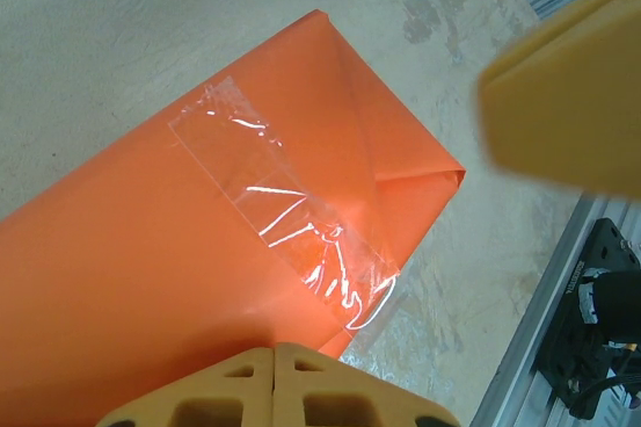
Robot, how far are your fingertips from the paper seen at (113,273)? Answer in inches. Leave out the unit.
1.5
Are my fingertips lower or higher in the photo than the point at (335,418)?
higher
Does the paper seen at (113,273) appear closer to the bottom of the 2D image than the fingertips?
no
